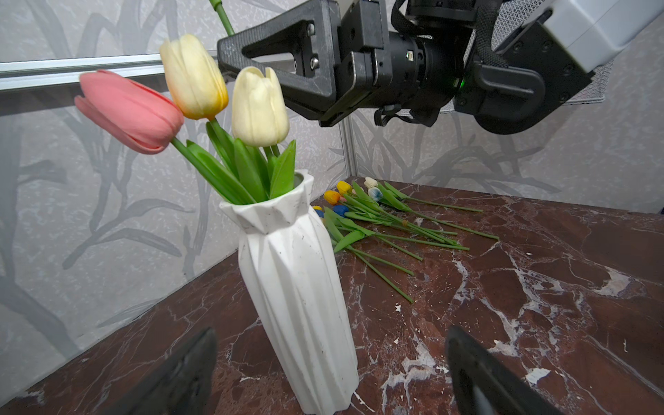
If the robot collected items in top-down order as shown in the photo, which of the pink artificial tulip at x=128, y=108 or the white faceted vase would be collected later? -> the white faceted vase
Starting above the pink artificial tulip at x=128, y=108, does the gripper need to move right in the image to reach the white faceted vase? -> yes
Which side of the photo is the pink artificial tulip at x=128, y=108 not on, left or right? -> right
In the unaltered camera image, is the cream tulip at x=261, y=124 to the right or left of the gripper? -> left
